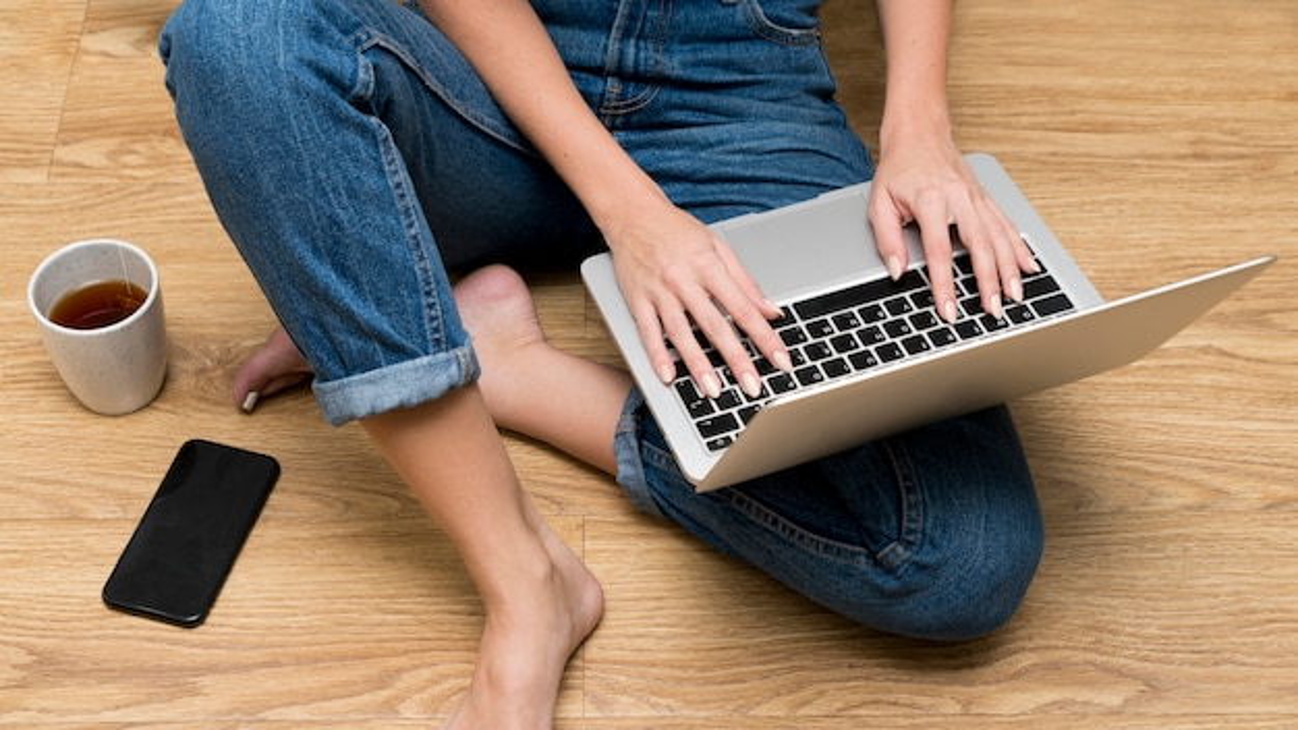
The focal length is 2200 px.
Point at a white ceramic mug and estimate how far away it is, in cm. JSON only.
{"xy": [108, 347], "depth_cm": 137.5}
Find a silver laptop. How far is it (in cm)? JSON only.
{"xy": [888, 337], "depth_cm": 126.3}
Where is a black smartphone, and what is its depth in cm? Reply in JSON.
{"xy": [191, 534], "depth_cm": 138.5}
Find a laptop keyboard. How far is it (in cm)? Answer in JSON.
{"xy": [859, 341], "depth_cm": 126.2}
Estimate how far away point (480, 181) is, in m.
1.359
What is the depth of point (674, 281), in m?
1.252
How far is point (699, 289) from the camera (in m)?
1.248
